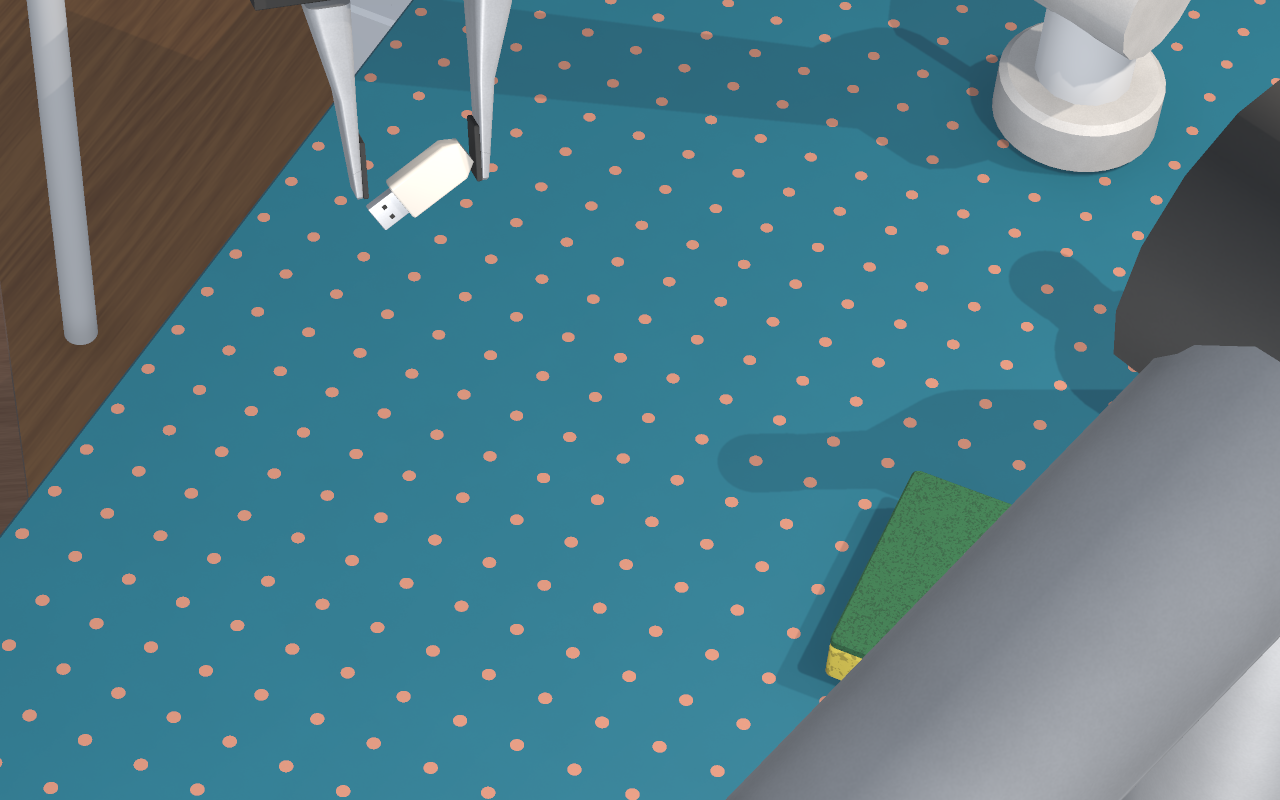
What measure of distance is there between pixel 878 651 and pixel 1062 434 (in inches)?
38.25

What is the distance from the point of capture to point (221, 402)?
1.657 meters

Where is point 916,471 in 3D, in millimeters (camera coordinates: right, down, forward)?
(133, 34, 1616)

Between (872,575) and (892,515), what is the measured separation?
0.125 ft

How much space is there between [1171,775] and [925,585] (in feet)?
2.410

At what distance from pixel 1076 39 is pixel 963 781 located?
1098mm

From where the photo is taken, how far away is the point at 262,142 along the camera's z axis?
2.962 m

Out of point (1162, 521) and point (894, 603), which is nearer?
point (1162, 521)

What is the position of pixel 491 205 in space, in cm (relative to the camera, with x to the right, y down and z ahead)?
(-7.8, -10.2, 175.3)

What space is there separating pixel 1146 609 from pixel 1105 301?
1.056m

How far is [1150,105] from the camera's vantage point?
1.780 meters

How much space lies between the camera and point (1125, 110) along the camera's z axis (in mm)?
1776

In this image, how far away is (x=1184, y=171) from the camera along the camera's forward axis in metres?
1.798

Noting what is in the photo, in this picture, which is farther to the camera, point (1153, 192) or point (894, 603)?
point (1153, 192)

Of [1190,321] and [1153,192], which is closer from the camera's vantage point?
[1190,321]

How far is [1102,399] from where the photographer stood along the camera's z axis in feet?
5.548

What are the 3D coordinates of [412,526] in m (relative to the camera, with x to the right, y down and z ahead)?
(-0.109, 0.061, 1.614)

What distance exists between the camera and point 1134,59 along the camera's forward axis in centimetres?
176.8

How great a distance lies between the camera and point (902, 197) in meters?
1.774

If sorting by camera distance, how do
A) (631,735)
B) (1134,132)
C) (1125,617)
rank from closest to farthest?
(1125,617) → (631,735) → (1134,132)

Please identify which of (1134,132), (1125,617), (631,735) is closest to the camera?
(1125,617)

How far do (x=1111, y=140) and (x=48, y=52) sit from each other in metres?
1.045

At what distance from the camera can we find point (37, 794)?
4.935 feet
